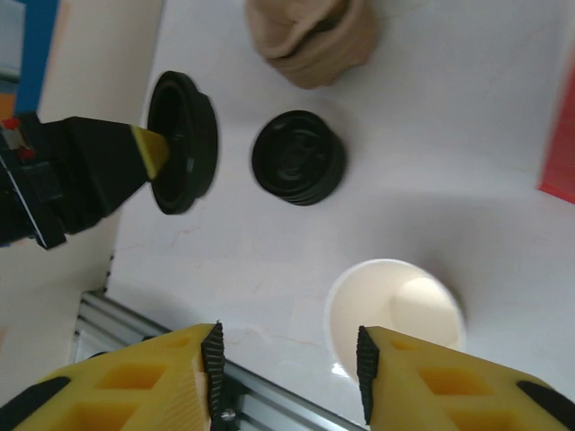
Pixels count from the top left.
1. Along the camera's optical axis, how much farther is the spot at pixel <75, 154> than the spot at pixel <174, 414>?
0.137 m.
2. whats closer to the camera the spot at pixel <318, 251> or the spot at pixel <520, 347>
The spot at pixel <520, 347>.
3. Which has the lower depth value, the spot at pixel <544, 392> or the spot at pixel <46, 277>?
The spot at pixel <544, 392>.
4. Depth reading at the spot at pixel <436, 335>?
0.304 m.
